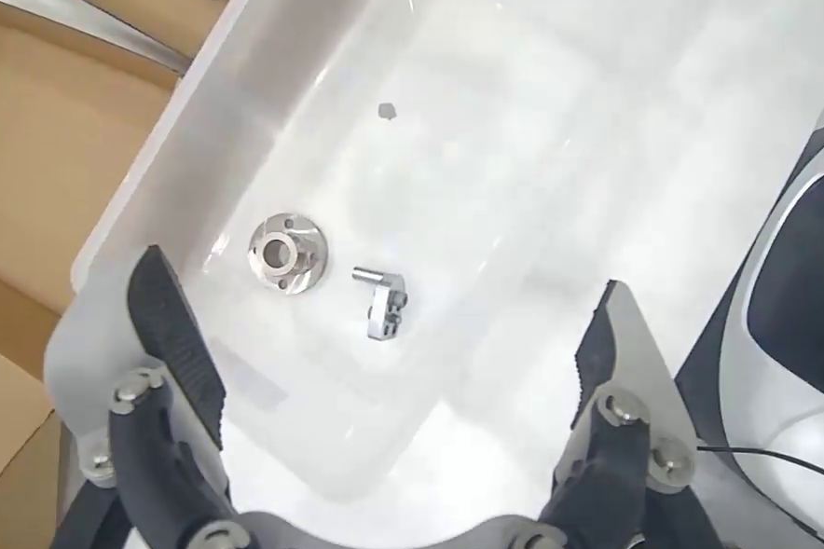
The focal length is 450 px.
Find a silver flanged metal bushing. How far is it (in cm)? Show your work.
Pixel: (287, 249)
Endpoints: (264, 221), (311, 286)
Size in pixels = √((311 - 264)² + (286 - 221)²) = 80 px
Actual size ≈ 5.4 cm
Distance = focal length × actual size / size in pixels = 450 × 5.4 / 80 = 30.4 cm
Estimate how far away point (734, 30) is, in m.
0.256
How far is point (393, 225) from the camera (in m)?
0.300
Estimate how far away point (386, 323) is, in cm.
29.0
